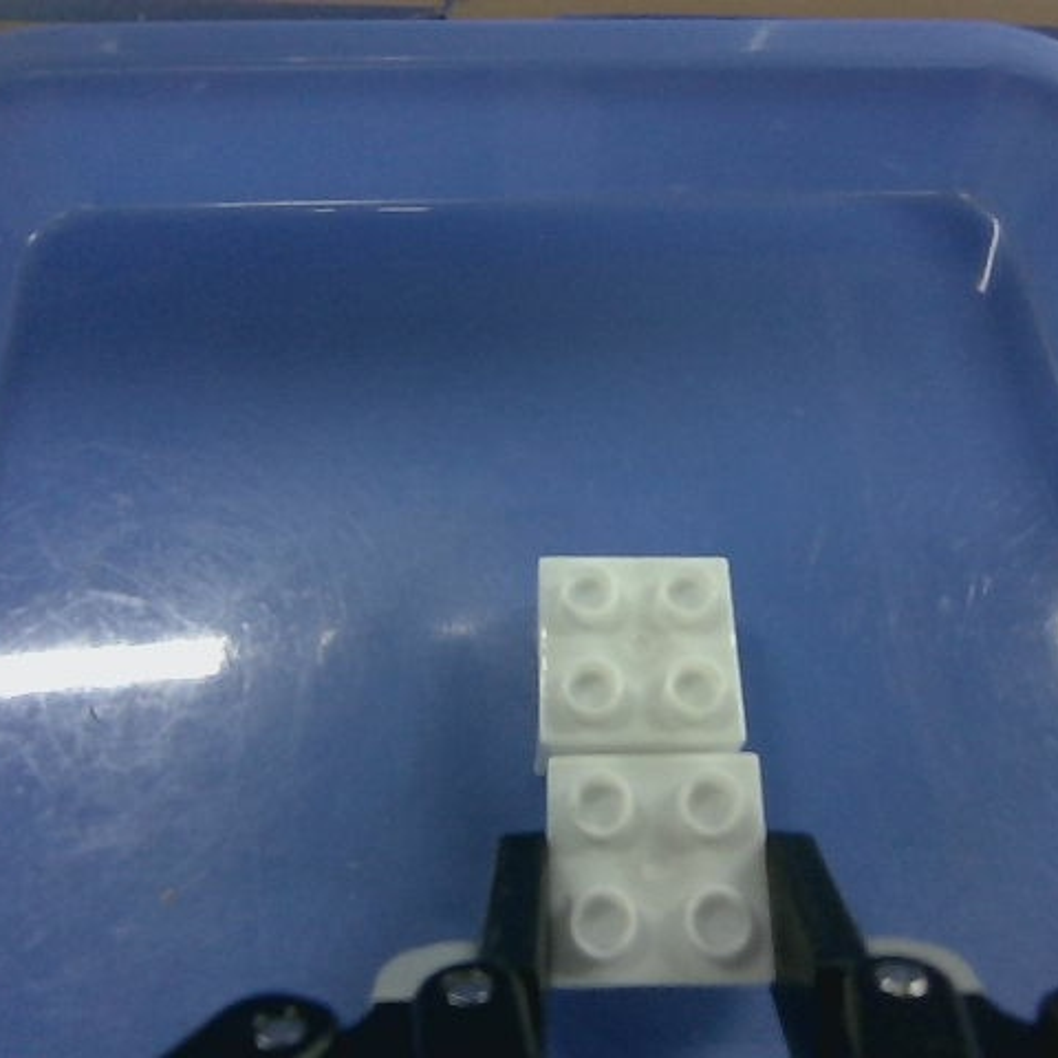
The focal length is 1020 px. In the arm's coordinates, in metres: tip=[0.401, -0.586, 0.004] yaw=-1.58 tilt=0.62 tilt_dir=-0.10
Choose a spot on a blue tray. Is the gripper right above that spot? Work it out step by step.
Blue tray: at (278, 331)
Spot straight below the gripper: (657, 904)
Gap right in the picture ≈ -0.074 m
Gap up in the picture ≈ 0.114 m
Picture right, in the arm's axes = (cos(yaw), sin(yaw)) = (cos(-1.58), sin(-1.58)) = (-0.009, -1.000)
Picture up, in the arm's axes = (-sin(yaw), cos(yaw)) = (1.000, -0.009)
Move = gap right * picture right + gap up * picture up = -0.074 * (-0.009, -1.000) + 0.114 * (1.000, -0.009) = (0.115, 0.073) m
Target = tip + move = (0.401, -0.586) + (0.115, 0.073) = (0.516, -0.513) m
Distance to move = sqrt(0.115^2 + 0.073^2) = 0.136 m
Lined up (within 0.02 m)? 0.136 >= 0.02, so no
